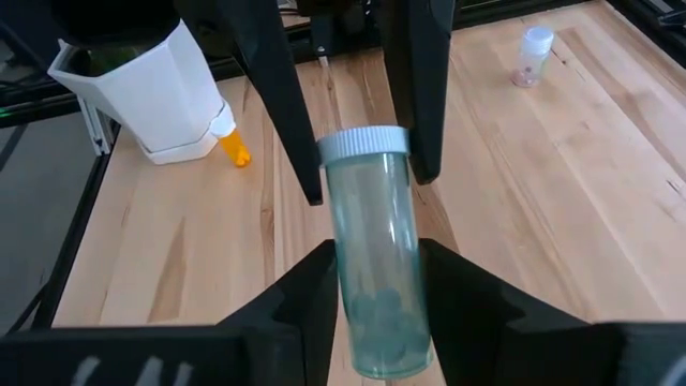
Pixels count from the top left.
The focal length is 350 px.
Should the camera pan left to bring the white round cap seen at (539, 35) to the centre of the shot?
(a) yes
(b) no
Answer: (b)
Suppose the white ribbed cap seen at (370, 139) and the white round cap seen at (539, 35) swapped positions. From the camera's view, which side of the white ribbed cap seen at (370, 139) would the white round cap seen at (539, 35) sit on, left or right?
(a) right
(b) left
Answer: (b)
